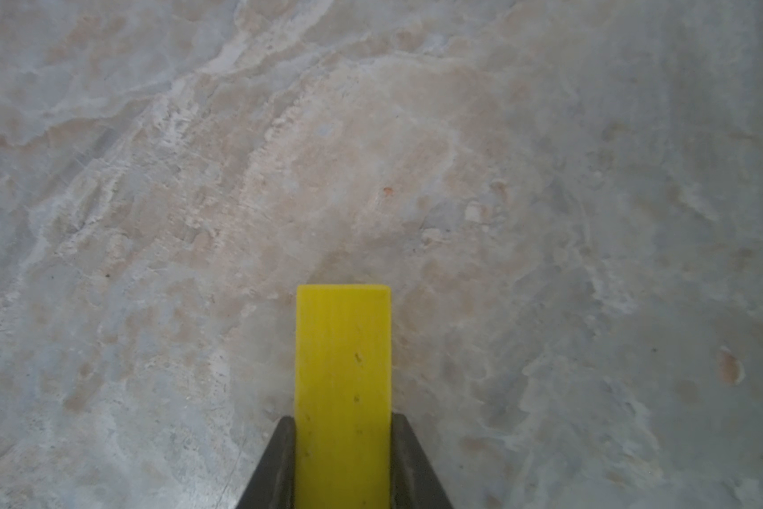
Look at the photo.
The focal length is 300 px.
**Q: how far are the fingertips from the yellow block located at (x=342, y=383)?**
Roughly 0.8 in.

